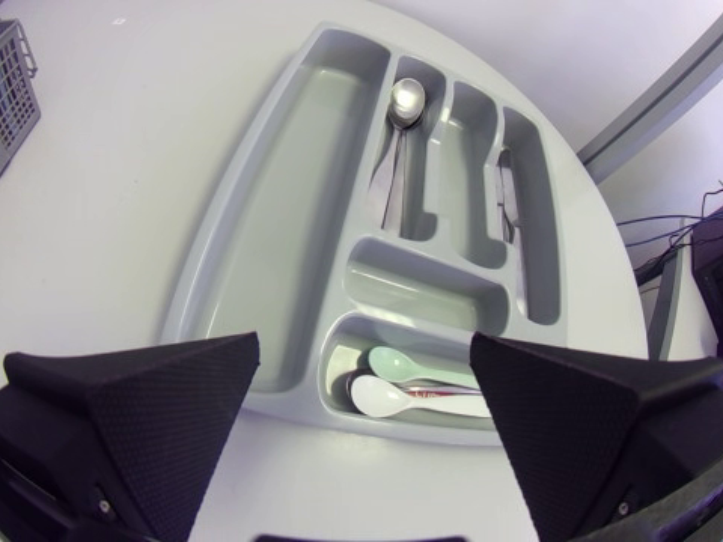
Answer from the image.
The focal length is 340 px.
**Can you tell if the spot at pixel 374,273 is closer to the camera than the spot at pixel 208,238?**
nope

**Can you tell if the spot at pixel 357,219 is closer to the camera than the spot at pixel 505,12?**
yep

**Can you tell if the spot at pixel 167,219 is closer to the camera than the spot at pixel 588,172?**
yep

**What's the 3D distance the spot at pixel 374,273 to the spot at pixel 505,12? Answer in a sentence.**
The Euclidean distance from the spot at pixel 374,273 to the spot at pixel 505,12 measures 59.0 cm.

